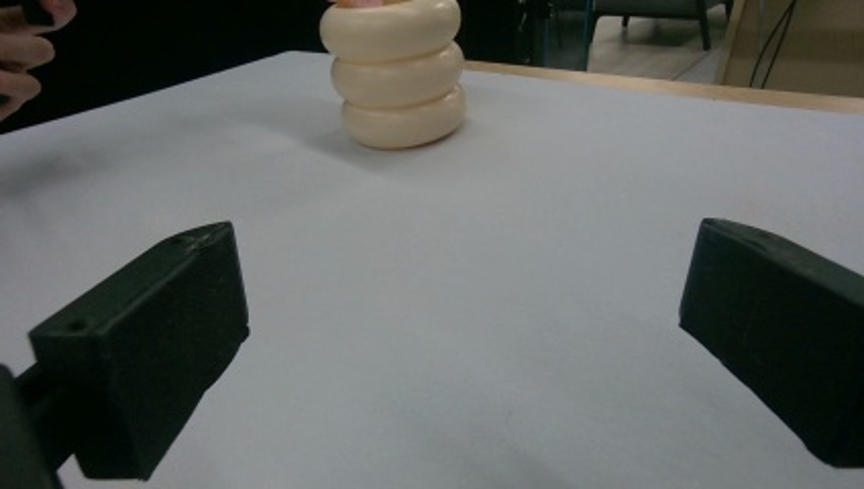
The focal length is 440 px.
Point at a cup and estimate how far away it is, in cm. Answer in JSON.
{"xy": [394, 72], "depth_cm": 30.7}
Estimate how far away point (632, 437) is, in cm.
14.0
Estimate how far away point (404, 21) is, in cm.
28.8
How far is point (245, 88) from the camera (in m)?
0.547
